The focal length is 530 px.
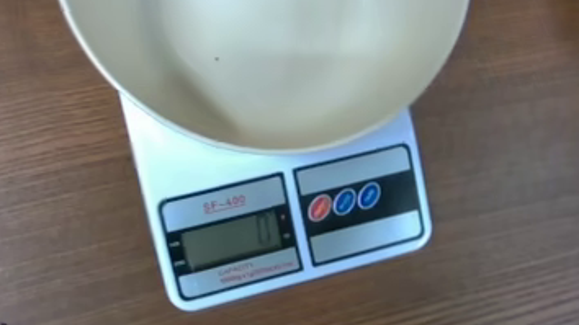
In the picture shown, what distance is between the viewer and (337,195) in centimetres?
29.1

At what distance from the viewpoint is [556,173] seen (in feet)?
1.12

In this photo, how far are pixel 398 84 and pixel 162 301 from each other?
0.561 ft

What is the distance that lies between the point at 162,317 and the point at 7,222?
0.10m

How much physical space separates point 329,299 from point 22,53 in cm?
21.9

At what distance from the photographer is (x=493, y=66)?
1.106 ft

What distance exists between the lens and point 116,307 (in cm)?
28.5

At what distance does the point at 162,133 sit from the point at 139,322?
10.5cm

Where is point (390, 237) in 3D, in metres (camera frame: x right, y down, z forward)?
(0.056, 0.042, 0.299)

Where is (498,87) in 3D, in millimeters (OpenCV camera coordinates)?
(130, -47, 337)

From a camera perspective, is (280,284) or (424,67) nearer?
(424,67)

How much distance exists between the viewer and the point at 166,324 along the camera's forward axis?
289 millimetres

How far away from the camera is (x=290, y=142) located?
0.22 m

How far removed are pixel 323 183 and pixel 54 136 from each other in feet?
0.48

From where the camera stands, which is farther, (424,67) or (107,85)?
(107,85)

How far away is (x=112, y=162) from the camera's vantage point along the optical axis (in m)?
0.29

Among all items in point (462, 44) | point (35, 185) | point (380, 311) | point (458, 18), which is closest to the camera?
point (458, 18)

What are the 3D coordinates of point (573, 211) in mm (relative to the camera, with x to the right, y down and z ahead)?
(181, 31, 342)

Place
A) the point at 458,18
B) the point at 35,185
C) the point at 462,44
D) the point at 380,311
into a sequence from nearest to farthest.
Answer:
the point at 458,18 → the point at 35,185 → the point at 380,311 → the point at 462,44

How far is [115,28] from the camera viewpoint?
230mm

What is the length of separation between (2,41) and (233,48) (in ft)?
0.42

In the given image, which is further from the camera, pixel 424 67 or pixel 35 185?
pixel 35 185

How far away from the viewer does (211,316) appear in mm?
294
